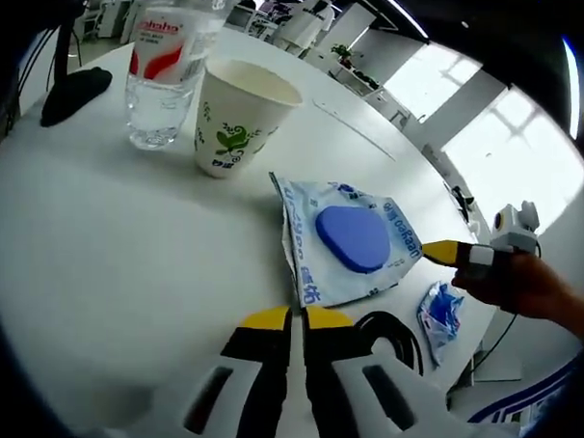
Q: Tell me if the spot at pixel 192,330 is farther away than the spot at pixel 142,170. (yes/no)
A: no
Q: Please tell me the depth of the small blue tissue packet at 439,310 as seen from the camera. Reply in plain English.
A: The small blue tissue packet at 439,310 is at a depth of 22.4 centimetres.
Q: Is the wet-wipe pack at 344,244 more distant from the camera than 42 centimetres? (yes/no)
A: no
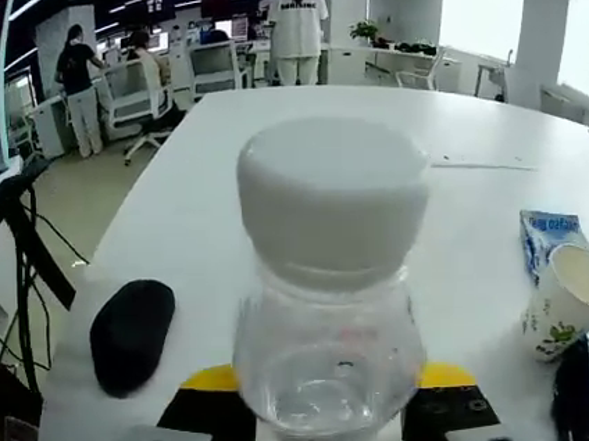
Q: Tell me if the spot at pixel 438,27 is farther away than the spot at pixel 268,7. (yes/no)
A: yes
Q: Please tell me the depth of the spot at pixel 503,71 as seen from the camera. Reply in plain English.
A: The spot at pixel 503,71 is at a depth of 107.4 centimetres.
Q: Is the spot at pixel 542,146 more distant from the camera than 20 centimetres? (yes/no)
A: yes
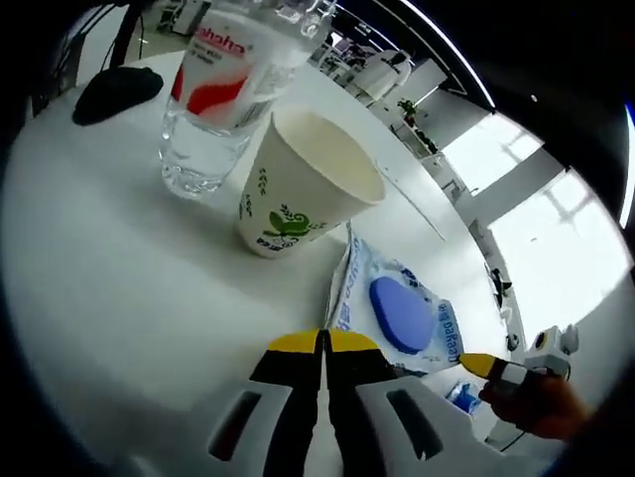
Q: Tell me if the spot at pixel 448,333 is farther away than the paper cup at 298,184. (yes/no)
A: yes
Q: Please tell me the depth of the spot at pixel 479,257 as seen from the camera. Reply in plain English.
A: The spot at pixel 479,257 is at a depth of 100.5 centimetres.
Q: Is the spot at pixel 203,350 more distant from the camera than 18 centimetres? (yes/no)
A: no
